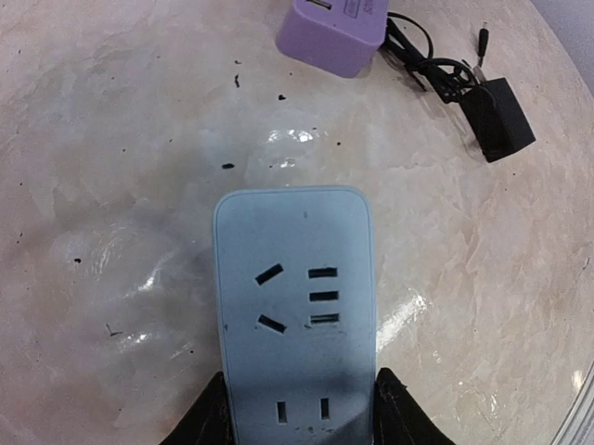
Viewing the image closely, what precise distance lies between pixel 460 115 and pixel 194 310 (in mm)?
193

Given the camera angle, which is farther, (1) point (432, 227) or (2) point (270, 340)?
(1) point (432, 227)

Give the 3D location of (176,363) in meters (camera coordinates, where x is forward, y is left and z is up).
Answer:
(0.120, 0.050, -0.058)

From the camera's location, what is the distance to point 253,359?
81 mm

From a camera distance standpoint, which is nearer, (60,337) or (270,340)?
(270,340)

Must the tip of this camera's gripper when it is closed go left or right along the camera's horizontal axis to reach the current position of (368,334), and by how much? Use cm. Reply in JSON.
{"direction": "right", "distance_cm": 1.8}

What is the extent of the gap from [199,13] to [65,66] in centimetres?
7.6

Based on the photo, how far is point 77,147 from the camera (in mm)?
121

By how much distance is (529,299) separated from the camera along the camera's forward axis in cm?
18.4

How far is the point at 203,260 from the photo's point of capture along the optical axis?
0.130 m

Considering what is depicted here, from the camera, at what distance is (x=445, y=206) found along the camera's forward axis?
171 mm

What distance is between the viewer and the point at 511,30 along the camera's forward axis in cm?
24.4

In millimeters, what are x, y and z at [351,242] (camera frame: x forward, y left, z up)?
(86, -14, -5)

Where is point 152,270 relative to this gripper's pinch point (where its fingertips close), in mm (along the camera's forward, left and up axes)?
(29, 60, 32)

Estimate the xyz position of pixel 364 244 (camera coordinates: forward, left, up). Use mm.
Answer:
(86, -18, -6)

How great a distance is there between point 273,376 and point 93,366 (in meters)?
0.086

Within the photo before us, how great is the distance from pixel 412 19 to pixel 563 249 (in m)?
0.217

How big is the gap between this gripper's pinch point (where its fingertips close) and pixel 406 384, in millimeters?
82

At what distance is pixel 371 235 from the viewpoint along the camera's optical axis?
0.288 ft

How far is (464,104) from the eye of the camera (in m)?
0.186

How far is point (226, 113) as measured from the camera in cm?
14.3

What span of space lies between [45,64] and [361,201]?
168mm

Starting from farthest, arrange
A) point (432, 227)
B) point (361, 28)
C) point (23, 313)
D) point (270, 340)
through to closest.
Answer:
point (432, 227) → point (361, 28) → point (23, 313) → point (270, 340)

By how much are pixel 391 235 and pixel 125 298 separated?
0.125m

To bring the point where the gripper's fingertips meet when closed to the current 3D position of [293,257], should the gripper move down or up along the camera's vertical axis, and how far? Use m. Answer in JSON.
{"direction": "up", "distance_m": 0.042}

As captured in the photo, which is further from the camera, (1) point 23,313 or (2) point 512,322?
(2) point 512,322

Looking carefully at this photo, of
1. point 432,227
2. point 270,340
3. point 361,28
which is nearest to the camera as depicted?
point 270,340
